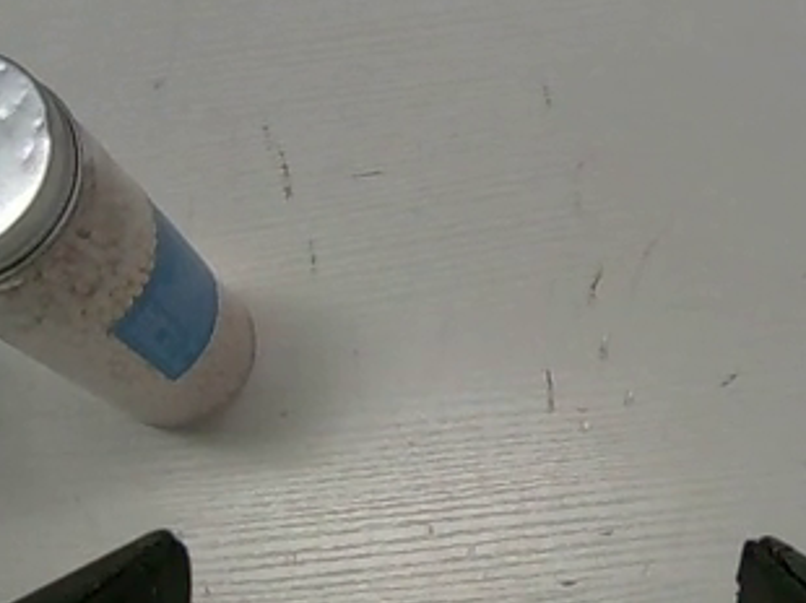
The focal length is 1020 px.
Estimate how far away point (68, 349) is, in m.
0.287
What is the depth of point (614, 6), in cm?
39.9
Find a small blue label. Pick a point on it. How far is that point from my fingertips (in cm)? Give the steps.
Where the fingertips would meet: at (462, 560), depth ≈ 14.9 cm
Small blue label: at (167, 326), depth ≈ 30.6 cm
Ahead = object depth - fingertip depth = 30.6 - 14.9 = 15.7 cm
Right of the fingertips ≈ -9.5 cm
Down from the fingertips ≈ -5.3 cm
Total distance = √(ahead² + right² + down²) = √(15.7² + (-9.5)² + (-5.3)²) = 19.1 cm
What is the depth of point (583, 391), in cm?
36.5
